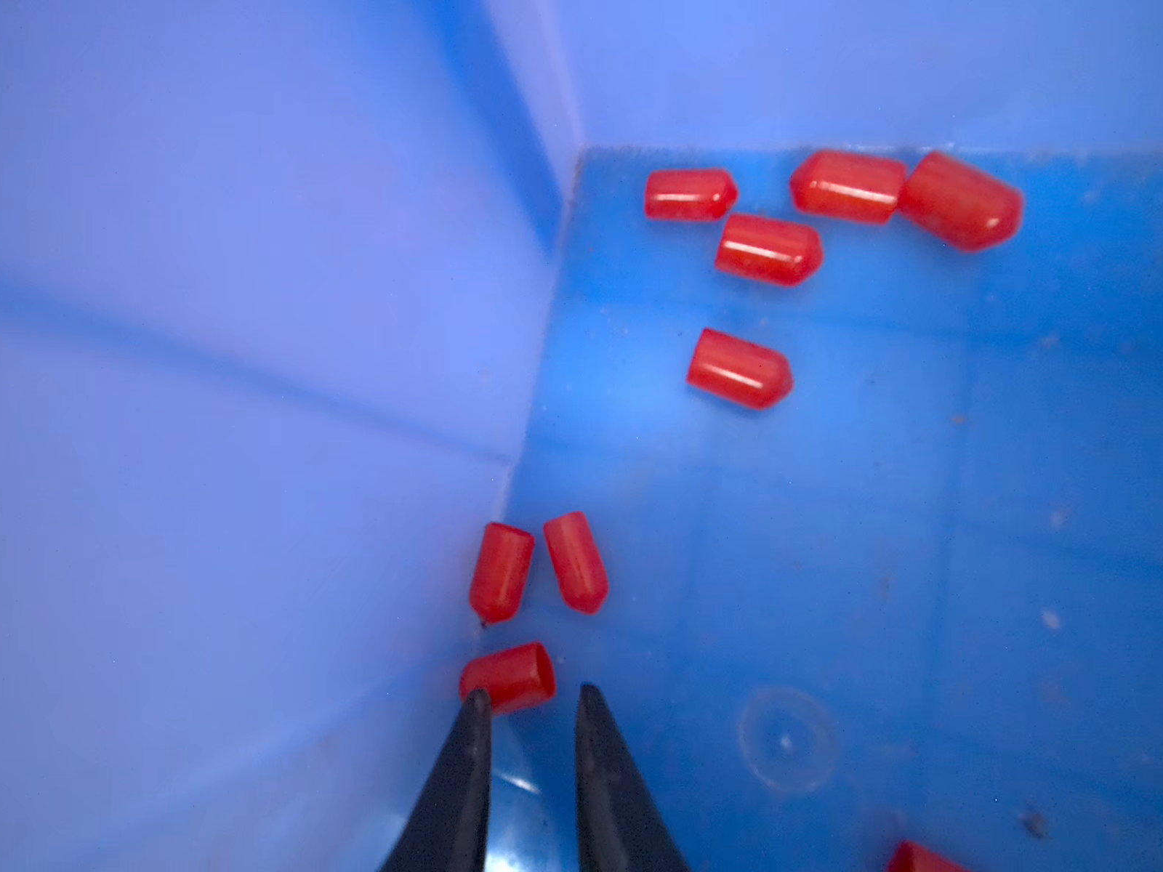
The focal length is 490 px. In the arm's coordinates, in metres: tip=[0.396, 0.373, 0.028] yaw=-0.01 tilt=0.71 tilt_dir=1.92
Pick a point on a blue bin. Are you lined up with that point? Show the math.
Blue bin: at (975, 552)
Going straight down, the gripper lands at: (555, 695)
Gap right in the image ≈ 0.082 m
Gap up in the image ≈ 0.030 m
Image right, in the arm's axes = (cos(yaw), sin(yaw)) = (cos(-0.01), sin(-0.01)) = (1.000, -0.010)
Image up, in the arm's axes = (-sin(yaw), cos(yaw)) = (0.010, 1.000)
Move = gap right × image right + gap up × image up = 0.082 × (1.000, -0.010) + 0.030 × (0.010, 1.000) = (0.082, 0.029) m
Target = tip + move = (0.396, 0.373) + (0.082, 0.029) = (0.478, 0.402) m
Length of the move = √(0.082² + 0.029²) = 0.087 m
Lined up (within 0.02 m)? 0.087 ≥ 0.02, so no
